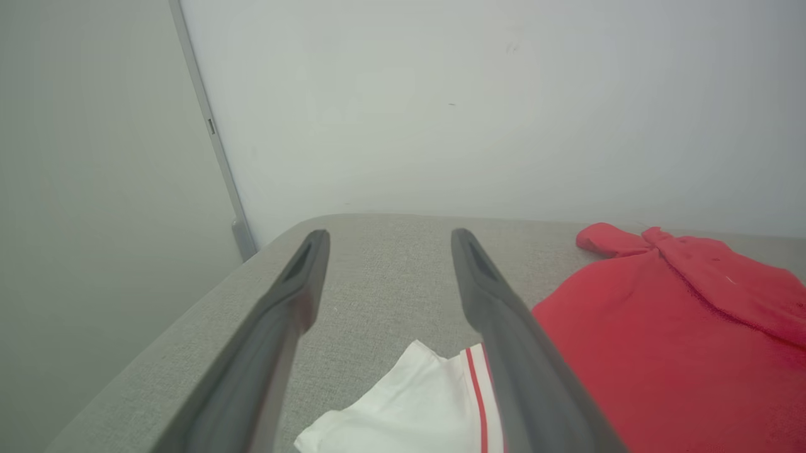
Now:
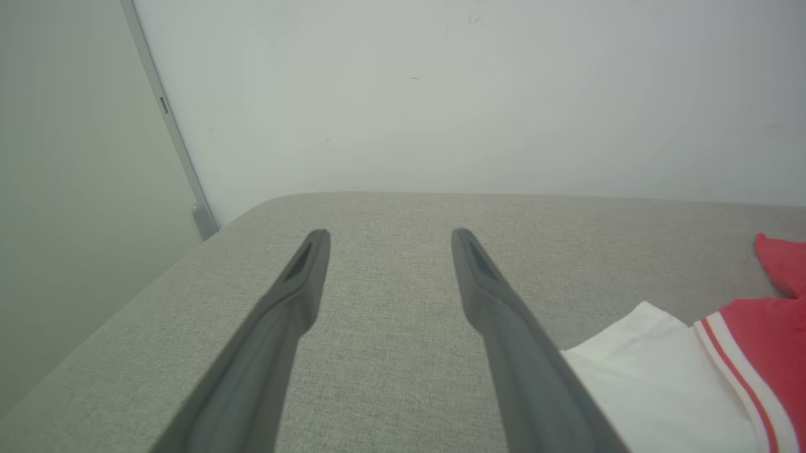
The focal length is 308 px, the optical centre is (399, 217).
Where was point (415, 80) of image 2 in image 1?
[452, 106]
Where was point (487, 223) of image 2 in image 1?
[526, 253]
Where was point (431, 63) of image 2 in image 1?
[468, 90]
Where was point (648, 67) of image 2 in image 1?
[691, 94]
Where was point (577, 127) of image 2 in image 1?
[616, 153]
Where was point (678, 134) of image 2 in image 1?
[722, 162]
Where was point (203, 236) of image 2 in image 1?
[242, 253]
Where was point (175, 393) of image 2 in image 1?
hidden
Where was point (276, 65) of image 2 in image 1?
[318, 90]
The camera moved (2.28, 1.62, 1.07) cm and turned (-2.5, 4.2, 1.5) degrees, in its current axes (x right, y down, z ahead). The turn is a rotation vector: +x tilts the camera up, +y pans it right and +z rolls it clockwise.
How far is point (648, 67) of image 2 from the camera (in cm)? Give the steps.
Same point in image 1: (691, 94)
Lens distortion: too large to triangulate
Depth ≈ 51.3 cm
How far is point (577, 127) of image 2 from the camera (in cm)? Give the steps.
Same point in image 1: (616, 153)
Lens distortion: small
With the camera's turn undone = (616, 153) rotated by (2.5, -4.2, -1.5) degrees = (584, 137)
Parallax in y = 137 − 127 = 10 px
Pixels from centre = 137 − 217 = -80 px
Depth = (focal length × move down − pixels from centre × move ahead) ÷ parallax = (308 × 1.62 − (-80) × 1.07) ÷ 10 = (498.96 − (-85.6)) ÷ 10 = 584.56 ÷ 10 = 58.5 cm
